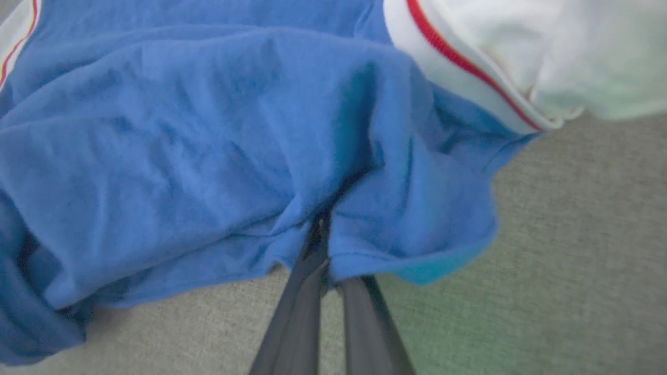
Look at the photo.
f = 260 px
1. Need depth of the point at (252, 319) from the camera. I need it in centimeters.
10.9
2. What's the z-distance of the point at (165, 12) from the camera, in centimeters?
14.0
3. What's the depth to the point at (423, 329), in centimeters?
8.8
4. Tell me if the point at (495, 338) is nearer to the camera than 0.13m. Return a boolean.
True
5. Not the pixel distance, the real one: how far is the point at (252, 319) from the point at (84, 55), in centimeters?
16.4
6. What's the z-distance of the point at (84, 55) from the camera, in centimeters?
13.0
